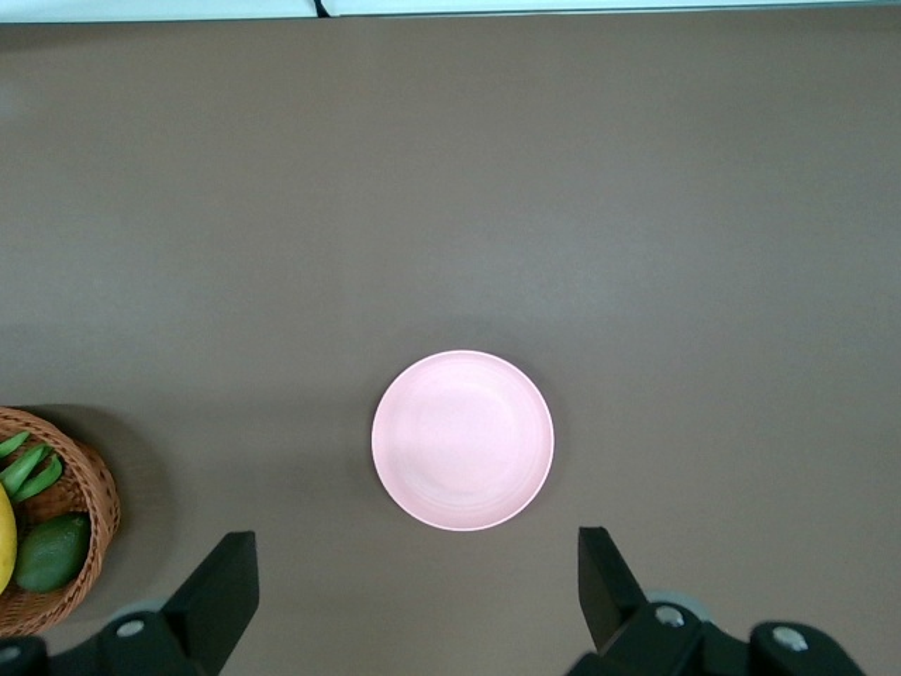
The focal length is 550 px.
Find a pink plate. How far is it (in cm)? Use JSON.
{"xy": [461, 428], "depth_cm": 60.6}
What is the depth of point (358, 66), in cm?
60.6
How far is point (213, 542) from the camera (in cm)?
62.5
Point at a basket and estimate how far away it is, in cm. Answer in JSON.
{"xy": [86, 489], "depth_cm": 55.2}
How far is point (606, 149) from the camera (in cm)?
60.1
